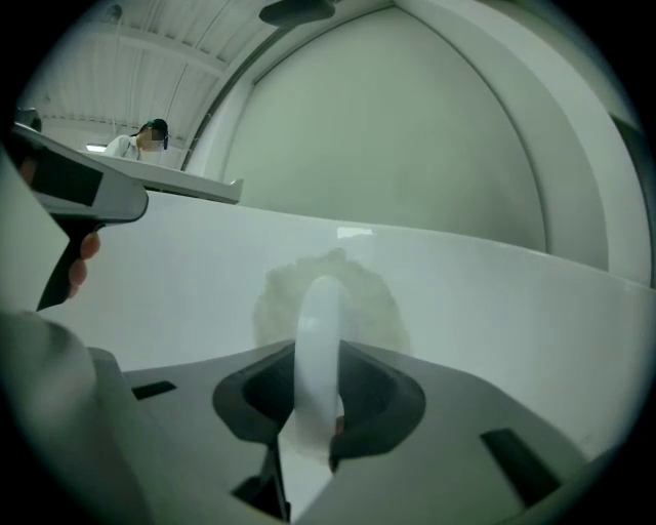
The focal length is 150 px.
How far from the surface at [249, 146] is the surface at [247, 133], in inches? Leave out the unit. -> 7.6
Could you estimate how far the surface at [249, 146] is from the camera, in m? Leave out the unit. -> 0.783
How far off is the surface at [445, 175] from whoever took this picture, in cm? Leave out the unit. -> 28.6
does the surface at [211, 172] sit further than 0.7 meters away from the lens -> yep
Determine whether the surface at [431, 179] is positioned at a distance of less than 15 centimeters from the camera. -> nope
